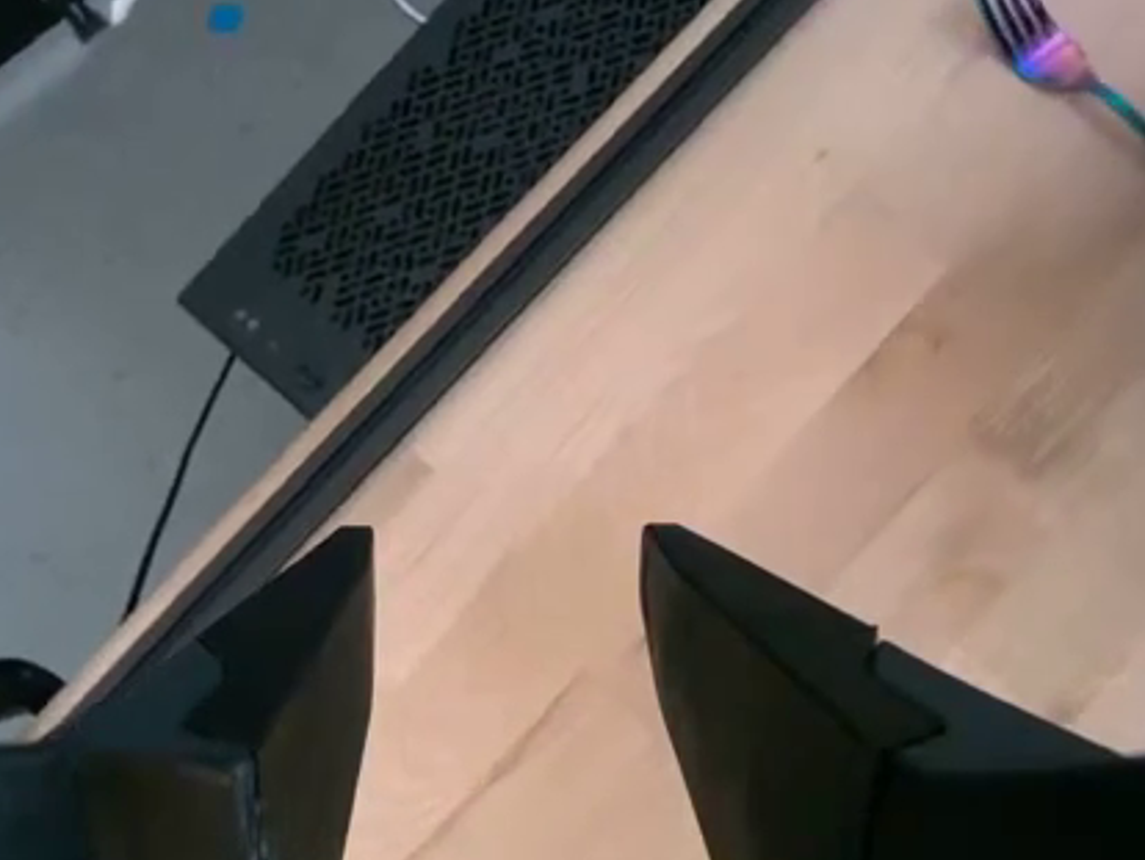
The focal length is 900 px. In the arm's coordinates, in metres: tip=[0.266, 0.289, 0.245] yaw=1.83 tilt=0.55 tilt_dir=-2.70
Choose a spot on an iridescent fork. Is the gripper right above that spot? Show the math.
Iridescent fork: pixel (1063, 59)
Spot straight below the gripper: (545, 578)
Error right in the image ≈ 0.210 m
Error up in the image ≈ 0.201 m
Image right, in the arm's axes = (cos(yaw), sin(yaw)) = (cos(1.83), sin(1.83)) = (-0.256, 0.967)
Image up, in the arm's axes = (-sin(yaw), cos(yaw)) = (-0.967, -0.256)
Move = error right × image right + error up × image up = 0.210 × (-0.256, 0.967) + 0.201 × (-0.967, -0.256) = (-0.248, 0.152) m
New position = tip + move = (0.266, 0.289) + (-0.248, 0.152) = (0.018, 0.441) m
Length of the move = √((-0.248)² + 0.152²) = 0.291 m
Lined up (within 0.02 m)? 0.291 ≥ 0.02, so no
